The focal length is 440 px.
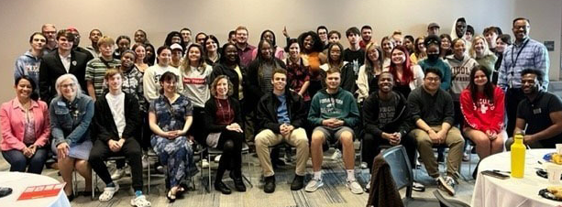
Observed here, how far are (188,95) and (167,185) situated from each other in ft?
3.18

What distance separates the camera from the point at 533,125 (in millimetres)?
3838

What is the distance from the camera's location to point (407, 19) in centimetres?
664

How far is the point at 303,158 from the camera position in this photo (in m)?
4.17

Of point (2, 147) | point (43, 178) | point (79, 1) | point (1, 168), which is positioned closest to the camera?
point (43, 178)

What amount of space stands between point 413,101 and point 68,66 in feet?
11.6

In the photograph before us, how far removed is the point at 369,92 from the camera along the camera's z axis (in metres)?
4.68

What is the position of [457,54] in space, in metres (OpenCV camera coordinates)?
(1.95, -0.54, 4.81)

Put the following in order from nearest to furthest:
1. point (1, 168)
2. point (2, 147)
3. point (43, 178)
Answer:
point (43, 178)
point (2, 147)
point (1, 168)

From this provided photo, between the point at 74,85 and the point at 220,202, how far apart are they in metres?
1.68

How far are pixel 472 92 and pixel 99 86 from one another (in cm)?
370

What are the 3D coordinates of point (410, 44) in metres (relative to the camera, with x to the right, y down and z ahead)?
(1.73, -0.79, 5.85)

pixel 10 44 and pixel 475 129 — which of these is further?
pixel 10 44

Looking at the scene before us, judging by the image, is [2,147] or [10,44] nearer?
[2,147]

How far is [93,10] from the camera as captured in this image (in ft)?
20.0

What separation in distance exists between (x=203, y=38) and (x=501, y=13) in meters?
4.64

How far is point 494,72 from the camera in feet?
17.6

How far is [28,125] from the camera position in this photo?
12.8 feet

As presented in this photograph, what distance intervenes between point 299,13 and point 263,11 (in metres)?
0.53

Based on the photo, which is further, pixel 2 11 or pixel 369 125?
pixel 2 11

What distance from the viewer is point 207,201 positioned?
3891 mm

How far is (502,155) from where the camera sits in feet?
8.81

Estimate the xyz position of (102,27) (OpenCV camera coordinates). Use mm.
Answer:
(-2491, -1054, 6105)
